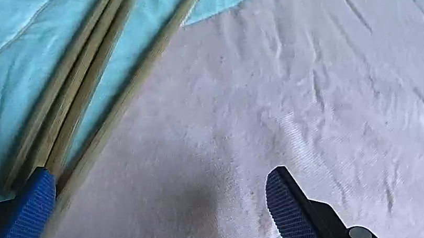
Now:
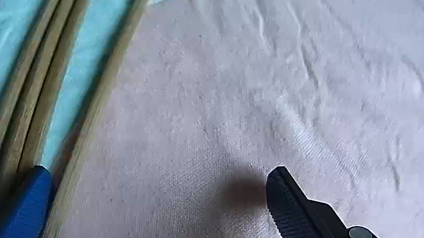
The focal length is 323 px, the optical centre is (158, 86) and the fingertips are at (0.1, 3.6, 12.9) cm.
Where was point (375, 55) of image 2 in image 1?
[385, 85]
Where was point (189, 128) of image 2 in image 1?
[201, 135]
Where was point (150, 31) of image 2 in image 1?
[178, 50]
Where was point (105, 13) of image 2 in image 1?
[140, 30]
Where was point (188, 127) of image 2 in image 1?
[200, 134]
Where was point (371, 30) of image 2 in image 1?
[386, 62]
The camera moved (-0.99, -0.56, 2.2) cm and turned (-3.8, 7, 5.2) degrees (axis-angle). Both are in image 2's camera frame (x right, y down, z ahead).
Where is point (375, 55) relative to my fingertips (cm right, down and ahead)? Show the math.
Same point in image 1: (385, 85)
Lens distortion: too large to triangulate
Depth: about 17.1 cm
Right of the camera: about 13.8 cm
Down from the camera: about -1.9 cm
Offset = (right, down, depth) - fingertips = (13.8, -1.9, 17.1) - (0.1, 3.6, 12.9) = (13.7, -5.5, 4.2) cm
Would closing now pinch that exact spot? no
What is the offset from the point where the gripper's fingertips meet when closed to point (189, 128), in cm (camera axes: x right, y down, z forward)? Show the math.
Same point in image 1: (201, 135)
Lens distortion: small
With the camera's turn undone = (201, 135) rotated by (3.8, -7, -5.2) degrees = (164, 111)
Parallax in x = 164 - 189 = -25 px
Pixels from centre = 164 - 158 = 6 px
Depth = (focal length * move right - pixels from centre * move ahead) / parallax = (323 * (-0.99) - 6 * 2.2) / (-25) = (-319.77 - 13.2) / (-25) = -332.97 / (-25) = 13.3 cm
Right of the camera = (x - centre x) * depth / focal length = (189 - 158) * 13.3 / 323 = 1.3 cm
Down from the camera = (y - centre y) * depth / focal length = (128 - 86) * 13.3 / 323 = 1.7 cm
Offset = (right, down, depth) - fingertips = (1.3, 1.7, 13.3) - (0.1, 3.6, 12.9) = (1.2, -1.9, 0.4) cm
Would closing now pinch that exact spot? maybe
